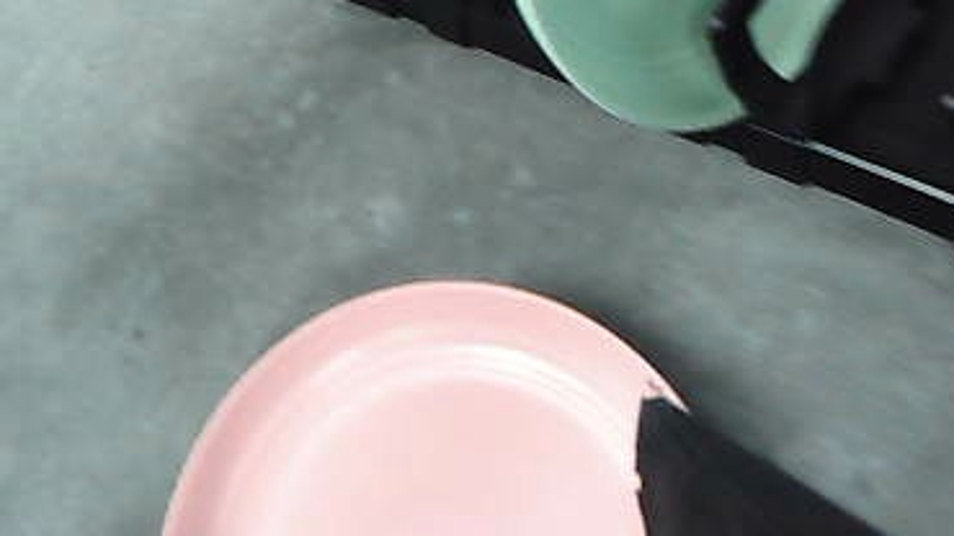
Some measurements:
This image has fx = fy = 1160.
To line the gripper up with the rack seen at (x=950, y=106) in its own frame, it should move 19 cm right and 4 cm down.
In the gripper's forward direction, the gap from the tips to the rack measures 22 cm.
